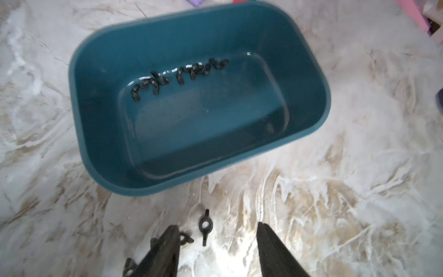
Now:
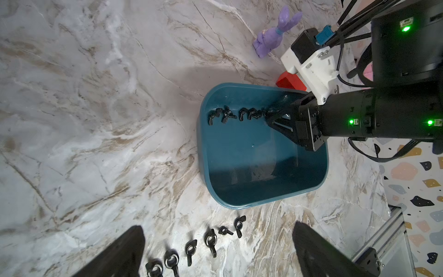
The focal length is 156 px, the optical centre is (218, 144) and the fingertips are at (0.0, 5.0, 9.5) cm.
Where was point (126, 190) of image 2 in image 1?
[34, 206]
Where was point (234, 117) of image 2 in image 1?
[168, 82]
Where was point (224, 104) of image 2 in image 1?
[149, 70]
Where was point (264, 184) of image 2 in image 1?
[232, 156]
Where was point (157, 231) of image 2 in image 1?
[80, 253]
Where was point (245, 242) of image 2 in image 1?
[225, 253]
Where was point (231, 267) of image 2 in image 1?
out of view
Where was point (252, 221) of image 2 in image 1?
[230, 217]
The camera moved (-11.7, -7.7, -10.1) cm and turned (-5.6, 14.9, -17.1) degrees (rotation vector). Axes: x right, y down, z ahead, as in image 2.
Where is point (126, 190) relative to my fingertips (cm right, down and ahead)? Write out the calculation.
Match in image 1: (34, 206)
Lens distortion: small
With the camera's turn undone = (34, 206) rotated by (5.6, -14.9, 17.1) degrees = (-119, 125)
Parallax in x = -119 - 126 = -245 px
Pixels from centre = -119 - 218 = -337 px
Depth = (focal length * move right - pixels from centre * move ahead) / parallax = (156 * (-11.7) - (-337) * (-10.1)) / (-245) = (-1825.2 - 3403.7) / (-245) = -5228.9 / (-245) = 21.3 cm
Right of the camera: about -12.7 cm
Down from the camera: about 5.9 cm
Offset = (right, down, depth) - fingertips = (-12.7, 5.9, 21.3) - (0.0, 5.0, 9.5) = (-12.7, 0.9, 11.8) cm
Would closing now pinch that exact spot? no
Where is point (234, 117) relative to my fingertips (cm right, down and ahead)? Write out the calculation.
Match in image 1: (168, 82)
Lens distortion: small
With the camera's turn undone = (168, 82) rotated by (5.6, -14.9, 17.1) degrees = (142, 34)
Parallax in x = 142 - 234 = -92 px
Pixels from centre = 142 - 218 = -76 px
Depth = (focal length * move right - pixels from centre * move ahead) / parallax = (156 * (-11.7) - (-76) * (-10.1)) / (-92) = (-1825.2 - 767.6) / (-92) = -2592.8 / (-92) = 28.2 cm
Right of the camera: about 2.9 cm
Down from the camera: about -4.6 cm
Offset = (right, down, depth) - fingertips = (2.9, -4.6, 28.2) - (0.0, 5.0, 9.5) = (2.9, -9.6, 18.7) cm
Would closing now pinch that exact spot? no
